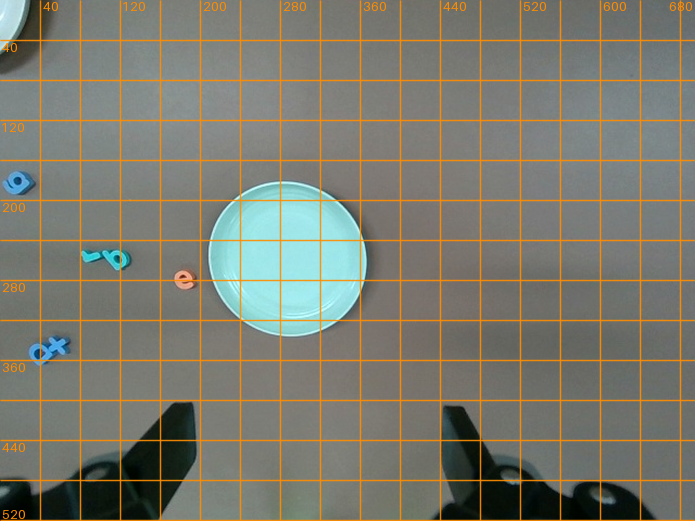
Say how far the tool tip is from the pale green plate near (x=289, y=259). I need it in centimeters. 38.9 cm
